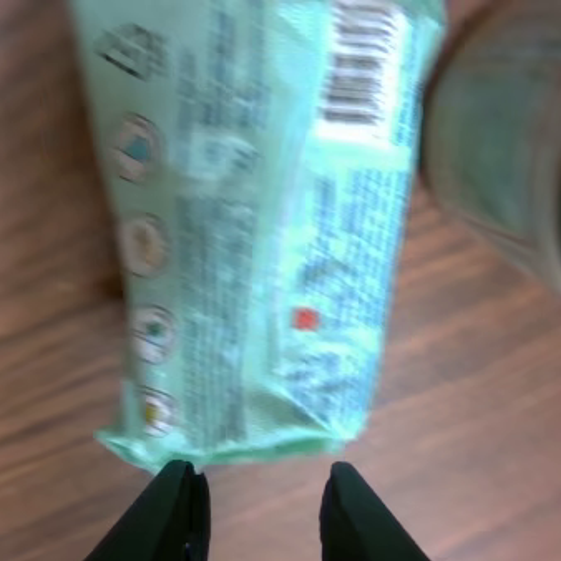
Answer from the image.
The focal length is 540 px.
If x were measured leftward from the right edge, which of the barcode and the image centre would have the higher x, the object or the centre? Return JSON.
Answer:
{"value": "the centre"}
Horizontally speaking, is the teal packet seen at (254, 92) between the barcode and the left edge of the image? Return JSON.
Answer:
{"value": "yes"}
